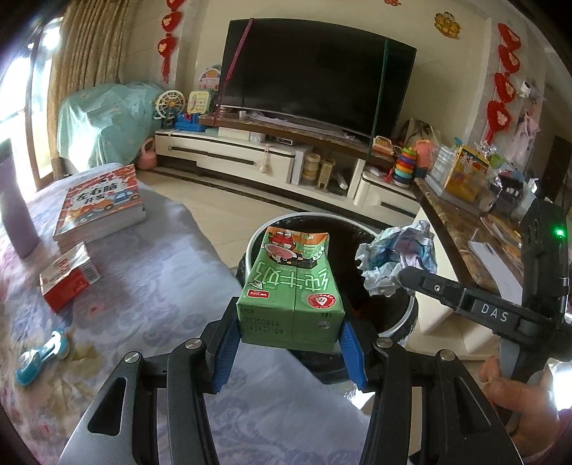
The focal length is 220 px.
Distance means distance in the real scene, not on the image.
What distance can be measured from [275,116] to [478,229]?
1204 millimetres

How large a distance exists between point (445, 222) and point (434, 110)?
1.08m

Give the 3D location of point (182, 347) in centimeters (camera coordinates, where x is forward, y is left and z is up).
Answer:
(7.2, 4.0, -3.7)

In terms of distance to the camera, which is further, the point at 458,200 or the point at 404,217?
the point at 404,217

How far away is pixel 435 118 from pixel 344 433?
1.65 meters

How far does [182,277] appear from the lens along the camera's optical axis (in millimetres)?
201

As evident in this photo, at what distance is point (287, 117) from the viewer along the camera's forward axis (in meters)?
1.17

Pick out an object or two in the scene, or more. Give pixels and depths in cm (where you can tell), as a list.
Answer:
- purple cup [15, 214]
- blue toy [39, 357]
- side counter [464, 222]: 57.6 cm
- red box [68, 282]
- black trash bin [393, 323]
- pale cloth [142, 279]: 18.8 cm

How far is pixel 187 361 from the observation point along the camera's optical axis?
64 millimetres

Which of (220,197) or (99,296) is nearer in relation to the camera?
(99,296)

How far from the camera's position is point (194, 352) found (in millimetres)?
70

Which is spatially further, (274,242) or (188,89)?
(188,89)

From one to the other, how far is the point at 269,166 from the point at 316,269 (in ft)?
3.86

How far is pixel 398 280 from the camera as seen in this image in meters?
0.16

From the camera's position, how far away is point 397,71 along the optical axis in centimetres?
80.1

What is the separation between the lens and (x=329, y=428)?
120 mm

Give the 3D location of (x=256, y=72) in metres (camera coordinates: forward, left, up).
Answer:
(1.031, 0.198, 1.053)

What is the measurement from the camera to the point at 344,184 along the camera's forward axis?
1270 millimetres
